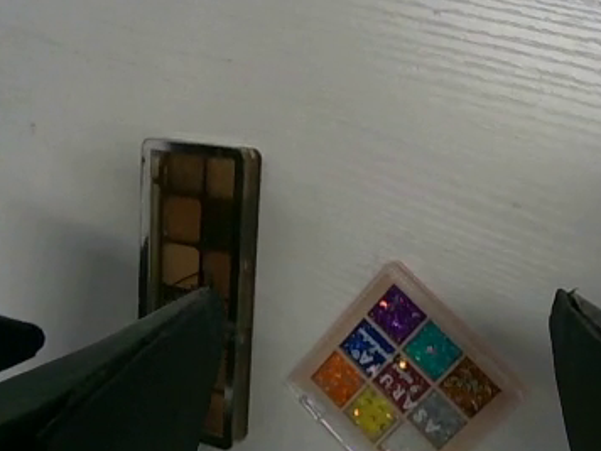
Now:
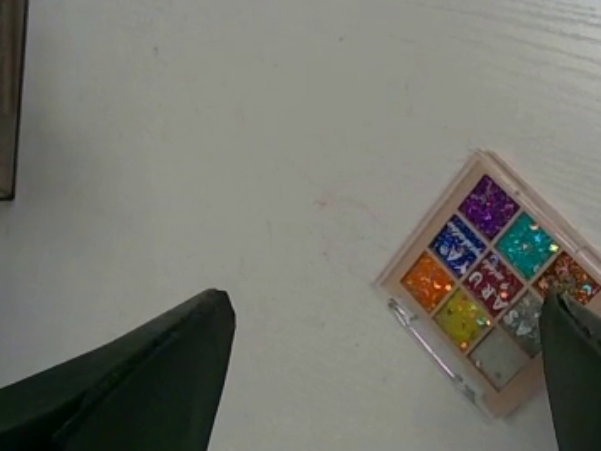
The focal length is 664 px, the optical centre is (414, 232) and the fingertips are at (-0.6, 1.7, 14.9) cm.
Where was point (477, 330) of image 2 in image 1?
[387, 423]
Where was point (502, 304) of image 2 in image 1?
[411, 404]
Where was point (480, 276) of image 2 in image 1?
[390, 378]
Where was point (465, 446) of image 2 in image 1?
out of view
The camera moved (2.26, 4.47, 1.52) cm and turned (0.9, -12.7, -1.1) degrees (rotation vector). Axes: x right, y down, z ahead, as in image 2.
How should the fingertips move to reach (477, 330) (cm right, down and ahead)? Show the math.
Match in image 1: (387, 423)
Lens distortion: small
Corrected for the turn = (387, 423) rotated by (-0.9, 12.7, 1.1) degrees = (532, 438)
Shift in y = 438 - 330 = 108 px
Pixels from centre = 438 - 232 = 206 px
Depth = (focal length * move down - pixels from centre * move ahead) / shift = (664 * 4.47 - 206 * 1.52) / 108 = (2968.08 - 313.12) / 108 = 2654.96 / 108 = 24.6 cm
Right of the camera = (x - centre x) * depth / focal length = (477 - 414) * 24.6 / 664 = 2.3 cm
Down from the camera = (y - centre y) * depth / focal length = (330 - 232) * 24.6 / 664 = 3.6 cm
From the fingertips = (right, down, depth) - fingertips = (2.3, 3.6, 24.6) - (-0.6, 1.7, 14.9) = (2.9, 1.9, 9.7) cm
Between the fingers? no
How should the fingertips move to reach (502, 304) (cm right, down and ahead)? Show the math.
Match in image 1: (411, 404)
Lens distortion: small
Corrected for the turn = (411, 404) rotated by (-0.9, 12.7, 1.1) degrees = (557, 421)
Shift in y = 421 - 304 = 117 px
Pixels from centre = 421 - 232 = 189 px
Depth = (focal length * move down - pixels from centre * move ahead) / shift = (664 * 4.47 - 189 * 1.52) / 117 = (2968.08 - 287.28) / 117 = 2680.8 / 117 = 22.9 cm
Right of the camera = (x - centre x) * depth / focal length = (502 - 414) * 22.9 / 664 = 3.0 cm
Down from the camera = (y - centre y) * depth / focal length = (304 - 232) * 22.9 / 664 = 2.5 cm
From the fingertips = (right, down, depth) - fingertips = (3.0, 2.5, 22.9) - (-0.6, 1.7, 14.9) = (3.6, 0.8, 8.0) cm
Between the fingers? no
